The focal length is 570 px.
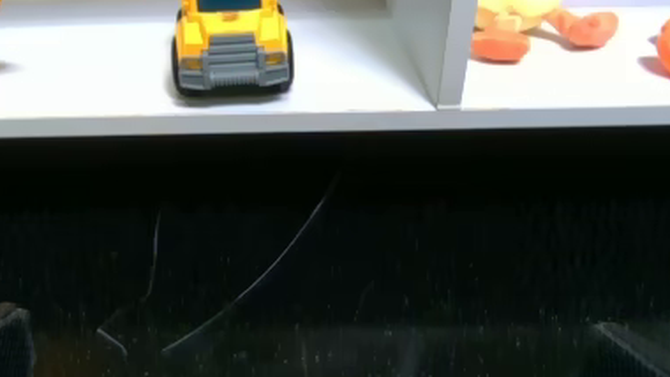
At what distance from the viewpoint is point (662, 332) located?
0.31m

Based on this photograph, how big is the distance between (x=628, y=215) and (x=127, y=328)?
317mm

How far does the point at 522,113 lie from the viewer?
0.30 metres

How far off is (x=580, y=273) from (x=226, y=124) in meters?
0.22

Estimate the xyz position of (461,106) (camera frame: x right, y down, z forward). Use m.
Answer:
(0.063, -0.042, 0.297)

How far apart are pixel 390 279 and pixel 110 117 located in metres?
0.18

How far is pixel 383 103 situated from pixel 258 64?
69 millimetres

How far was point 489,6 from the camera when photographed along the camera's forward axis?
356 millimetres

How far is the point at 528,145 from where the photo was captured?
45.5 centimetres

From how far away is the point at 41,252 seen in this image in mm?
337

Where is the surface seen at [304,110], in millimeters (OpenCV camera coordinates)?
(-16, -40, 294)

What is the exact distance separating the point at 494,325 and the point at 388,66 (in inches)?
6.15

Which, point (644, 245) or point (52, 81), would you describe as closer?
point (52, 81)

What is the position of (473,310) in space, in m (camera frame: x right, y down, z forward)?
(0.073, 0.065, 0.315)

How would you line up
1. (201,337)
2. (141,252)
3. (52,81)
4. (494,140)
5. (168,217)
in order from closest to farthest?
(201,337), (52,81), (141,252), (168,217), (494,140)

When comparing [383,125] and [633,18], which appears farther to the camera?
[633,18]

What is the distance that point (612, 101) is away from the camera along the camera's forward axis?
307 mm

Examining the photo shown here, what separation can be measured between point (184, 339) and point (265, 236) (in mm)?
90

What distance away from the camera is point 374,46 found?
14.41 inches

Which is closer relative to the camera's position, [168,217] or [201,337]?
[201,337]

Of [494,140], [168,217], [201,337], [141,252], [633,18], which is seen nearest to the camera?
[201,337]

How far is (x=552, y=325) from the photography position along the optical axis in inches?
12.19

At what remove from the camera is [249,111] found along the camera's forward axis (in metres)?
0.29
